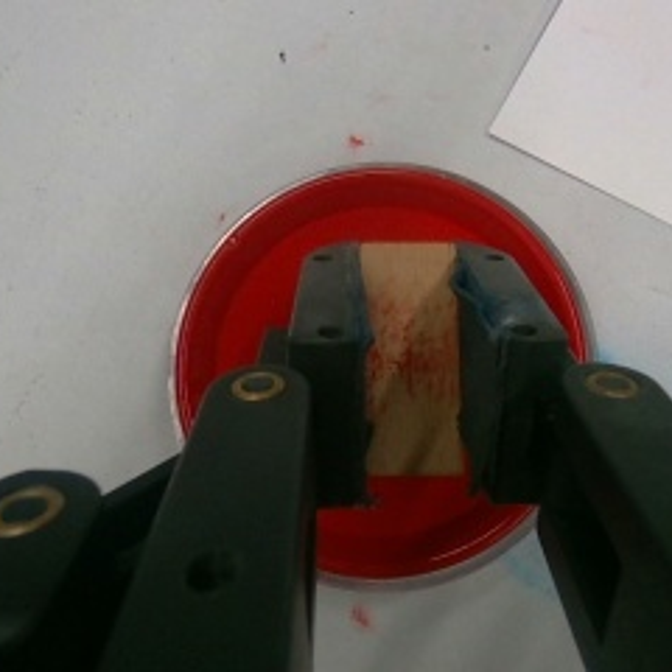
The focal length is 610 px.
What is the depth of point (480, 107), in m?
0.134
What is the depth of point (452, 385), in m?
0.103
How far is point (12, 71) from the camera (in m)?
0.145
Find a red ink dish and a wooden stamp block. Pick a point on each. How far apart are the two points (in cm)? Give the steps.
Red ink dish: pixel (242, 295), depth ≈ 11.8 cm
Wooden stamp block: pixel (413, 357), depth ≈ 10.3 cm
Difference across the image ≈ 3.4 cm
Depth difference = 11.8 − 10.3 = 1.5 cm
Straight-line distance = √(difference across the image² + depth difference²) = √(3.4² + 1.5²) = 3.7 cm
